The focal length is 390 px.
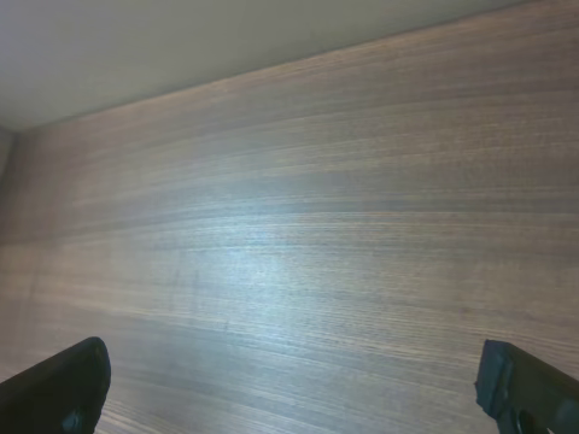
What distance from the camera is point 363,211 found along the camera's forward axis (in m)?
0.448

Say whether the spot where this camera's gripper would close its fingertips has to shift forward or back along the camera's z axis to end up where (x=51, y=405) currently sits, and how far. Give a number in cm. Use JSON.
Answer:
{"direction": "back", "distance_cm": 2.1}

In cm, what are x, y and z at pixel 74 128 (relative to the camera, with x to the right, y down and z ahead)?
(-45.4, -18.7, 83.2)

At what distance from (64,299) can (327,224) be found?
0.504 m

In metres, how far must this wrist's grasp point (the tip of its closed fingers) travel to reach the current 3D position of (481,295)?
0.326

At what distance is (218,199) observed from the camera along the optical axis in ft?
1.856

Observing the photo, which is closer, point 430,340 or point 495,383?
point 495,383

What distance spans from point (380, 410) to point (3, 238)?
865mm

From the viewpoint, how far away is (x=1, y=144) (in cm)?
93.6

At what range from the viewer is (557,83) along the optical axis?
1.245ft

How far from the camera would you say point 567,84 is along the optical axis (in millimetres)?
375

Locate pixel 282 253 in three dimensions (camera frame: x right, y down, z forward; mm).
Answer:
(-8, 46, 488)

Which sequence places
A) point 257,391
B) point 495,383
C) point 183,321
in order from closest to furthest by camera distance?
point 495,383 < point 257,391 < point 183,321

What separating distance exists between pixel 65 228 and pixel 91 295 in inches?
6.71

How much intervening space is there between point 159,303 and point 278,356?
0.697ft

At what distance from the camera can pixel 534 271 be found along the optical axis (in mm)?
347

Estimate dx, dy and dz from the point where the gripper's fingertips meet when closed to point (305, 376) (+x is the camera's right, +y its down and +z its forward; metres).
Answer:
(0.016, 0.141, 0.334)

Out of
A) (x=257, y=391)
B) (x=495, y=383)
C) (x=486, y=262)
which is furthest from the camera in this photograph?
(x=257, y=391)

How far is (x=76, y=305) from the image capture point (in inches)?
26.10

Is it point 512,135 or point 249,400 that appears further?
point 249,400

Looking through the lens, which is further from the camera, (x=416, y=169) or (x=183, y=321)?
(x=183, y=321)

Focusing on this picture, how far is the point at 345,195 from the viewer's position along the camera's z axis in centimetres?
46.5

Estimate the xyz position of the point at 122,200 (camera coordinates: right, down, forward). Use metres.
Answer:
(-0.287, -0.028, 0.680)

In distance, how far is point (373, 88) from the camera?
48.7cm

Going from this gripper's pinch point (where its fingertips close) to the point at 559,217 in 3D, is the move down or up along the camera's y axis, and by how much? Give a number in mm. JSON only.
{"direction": "up", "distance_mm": 34}

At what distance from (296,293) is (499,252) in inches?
8.77

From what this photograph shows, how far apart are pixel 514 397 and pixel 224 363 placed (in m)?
0.448
